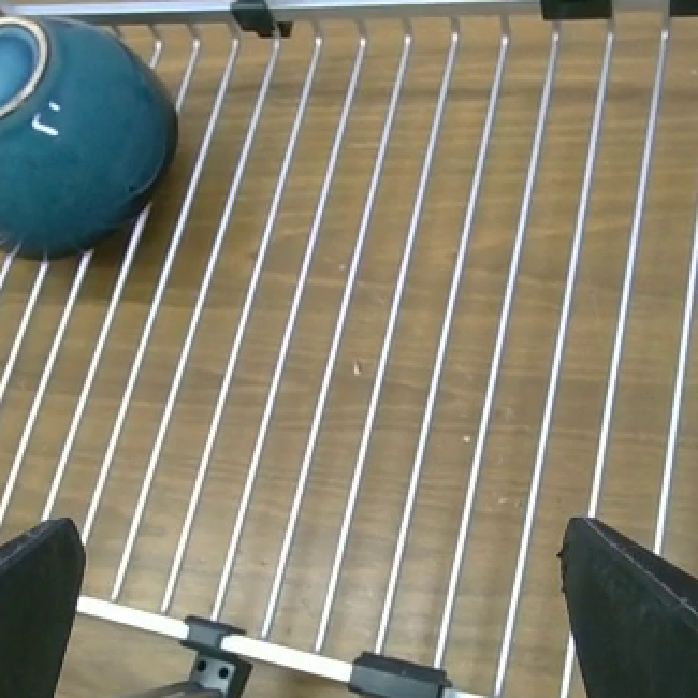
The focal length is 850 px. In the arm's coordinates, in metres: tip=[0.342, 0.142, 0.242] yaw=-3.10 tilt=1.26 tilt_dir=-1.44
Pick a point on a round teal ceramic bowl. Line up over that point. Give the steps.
Round teal ceramic bowl: pixel (50, 136)
Spot straight below the gripper: (489, 668)
Error right in the picture: about -0.166 m
Error up in the picture: about 0.226 m
Picture right, in the arm's axes = (cos(yaw), sin(yaw)) = (cos(-3.10), sin(-3.10)) = (-0.999, -0.042)
Picture up, in the arm's axes = (-sin(yaw), cos(yaw)) = (0.042, -0.999)
Move = error right * picture right + error up * picture up = -0.166 * (-0.999, -0.042) + 0.226 * (0.042, -0.999) = (0.175, -0.219) m
Goal = tip + move = (0.342, 0.142) + (0.175, -0.219) = (0.517, -0.077) m
Distance to move = sqrt(0.175^2 + (-0.219)^2) = 0.280 m
Lined up before moving (within 0.02 m)? 0.280 >= 0.02, so no
